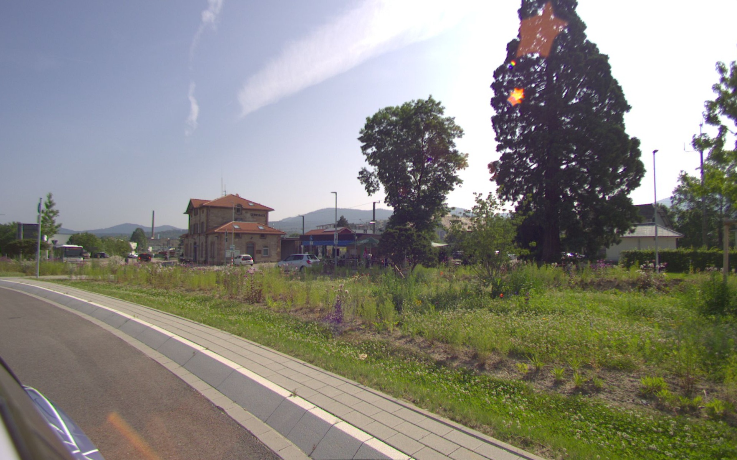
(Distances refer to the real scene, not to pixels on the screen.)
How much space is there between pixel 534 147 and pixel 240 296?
1179 inches

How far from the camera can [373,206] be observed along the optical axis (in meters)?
67.6

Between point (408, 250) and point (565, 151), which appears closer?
point (408, 250)

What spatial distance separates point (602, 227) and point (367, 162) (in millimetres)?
23447

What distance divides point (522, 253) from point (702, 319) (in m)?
3.58

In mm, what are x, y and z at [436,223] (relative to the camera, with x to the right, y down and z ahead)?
(6853, -445, 35654)

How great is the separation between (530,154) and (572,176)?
5.92 metres

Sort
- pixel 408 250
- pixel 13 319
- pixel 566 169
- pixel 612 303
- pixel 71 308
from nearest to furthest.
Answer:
pixel 13 319 → pixel 71 308 → pixel 612 303 → pixel 408 250 → pixel 566 169

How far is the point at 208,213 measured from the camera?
5754 centimetres

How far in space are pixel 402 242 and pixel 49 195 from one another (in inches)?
1473

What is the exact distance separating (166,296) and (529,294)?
9942 millimetres

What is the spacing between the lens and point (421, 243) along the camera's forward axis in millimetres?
14899

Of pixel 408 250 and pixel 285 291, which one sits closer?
pixel 285 291

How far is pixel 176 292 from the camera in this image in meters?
12.7

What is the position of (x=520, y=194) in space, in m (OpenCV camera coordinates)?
(16.66, -3.47, 40.46)

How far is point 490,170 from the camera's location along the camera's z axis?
39.9 meters

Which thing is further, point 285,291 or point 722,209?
point 722,209

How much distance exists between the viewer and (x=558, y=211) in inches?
1338

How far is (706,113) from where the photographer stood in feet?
29.4

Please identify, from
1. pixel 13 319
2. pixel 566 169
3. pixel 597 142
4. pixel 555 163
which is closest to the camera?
pixel 13 319

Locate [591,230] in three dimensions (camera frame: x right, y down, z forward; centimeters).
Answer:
(2220, 20, 3719)

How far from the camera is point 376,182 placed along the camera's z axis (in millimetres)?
41611

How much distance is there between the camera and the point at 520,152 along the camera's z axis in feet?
136
